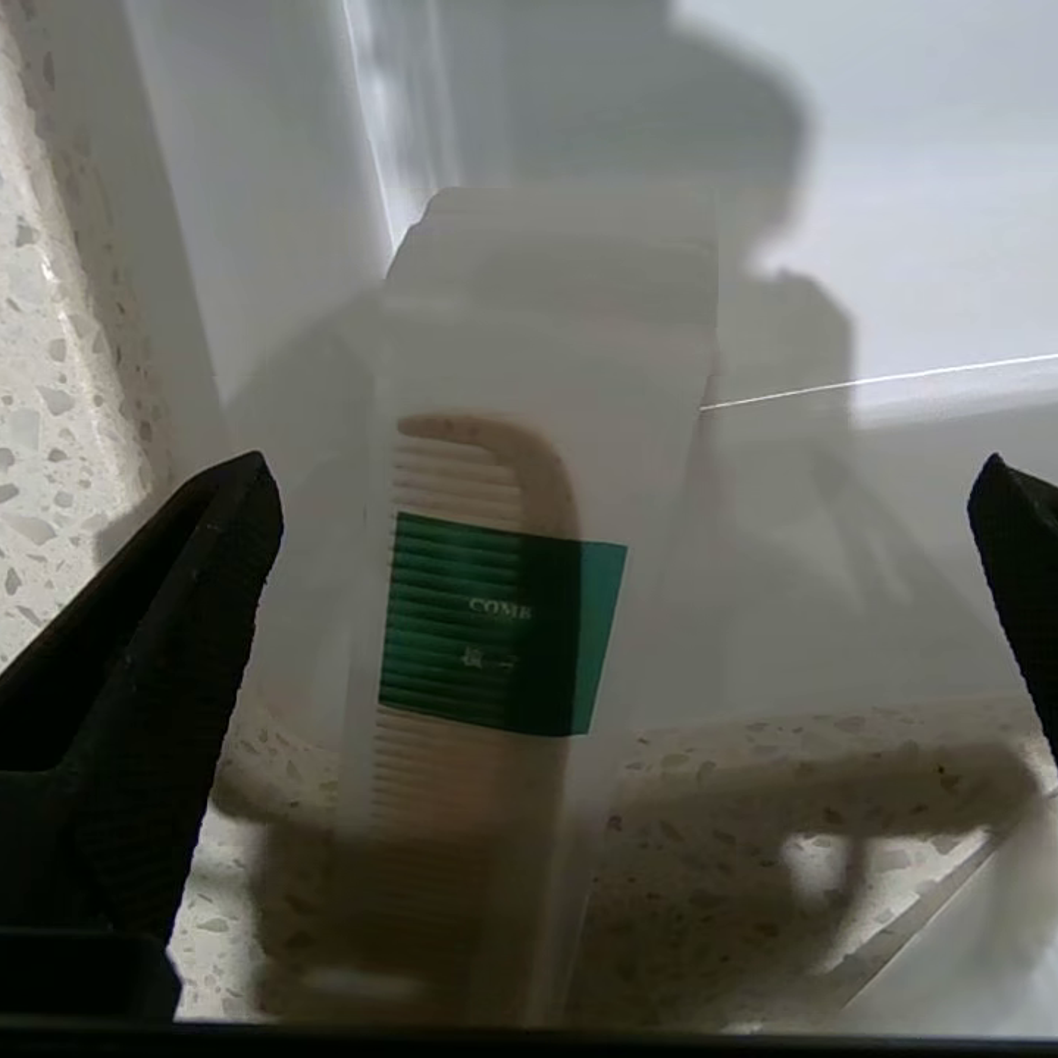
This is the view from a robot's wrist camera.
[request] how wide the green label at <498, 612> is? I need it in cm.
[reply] 2.8 cm
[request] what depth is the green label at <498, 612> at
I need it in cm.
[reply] 12.1 cm
